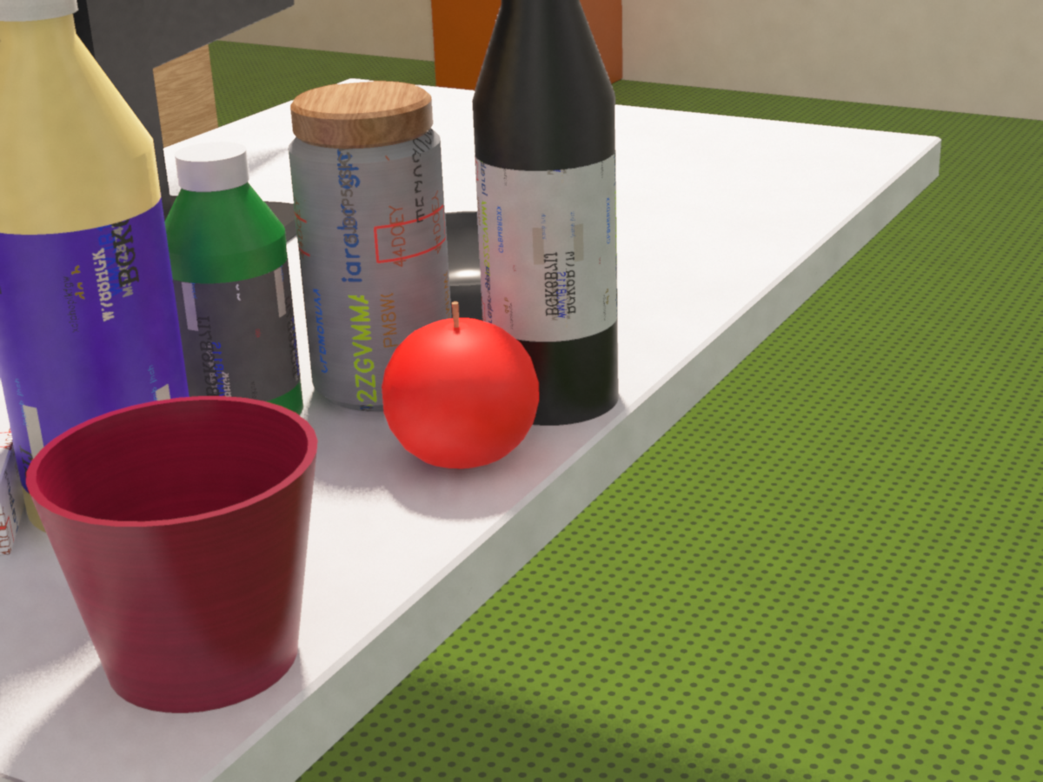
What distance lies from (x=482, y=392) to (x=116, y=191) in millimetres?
158

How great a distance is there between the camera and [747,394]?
217.8 cm

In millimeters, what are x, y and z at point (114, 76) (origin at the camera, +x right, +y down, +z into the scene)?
(-216, -167, 814)

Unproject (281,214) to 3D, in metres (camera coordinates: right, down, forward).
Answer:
(-0.146, -0.107, 0.930)

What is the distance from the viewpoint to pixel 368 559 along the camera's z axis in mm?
572

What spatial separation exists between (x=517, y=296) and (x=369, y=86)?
11.8 centimetres

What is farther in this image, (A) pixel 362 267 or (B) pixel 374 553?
(A) pixel 362 267

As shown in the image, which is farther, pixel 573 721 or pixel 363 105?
pixel 573 721

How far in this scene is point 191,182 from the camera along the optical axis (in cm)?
63.7

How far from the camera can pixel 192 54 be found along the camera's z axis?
253.8 centimetres

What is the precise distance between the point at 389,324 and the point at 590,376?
9.0 cm

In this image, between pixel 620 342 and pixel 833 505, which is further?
pixel 833 505

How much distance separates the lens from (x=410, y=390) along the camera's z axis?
0.607 meters

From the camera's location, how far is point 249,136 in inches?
44.81

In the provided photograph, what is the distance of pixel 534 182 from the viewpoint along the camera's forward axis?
0.625 m

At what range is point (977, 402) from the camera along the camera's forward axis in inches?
83.73

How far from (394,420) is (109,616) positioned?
6.89 inches
